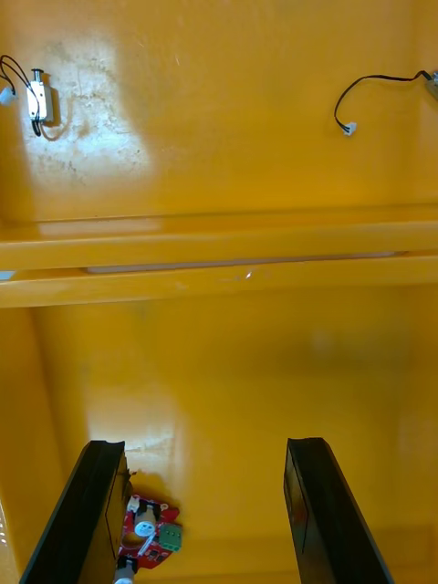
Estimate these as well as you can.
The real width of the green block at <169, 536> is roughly 0.7 in.
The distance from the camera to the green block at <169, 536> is 11.0 in.
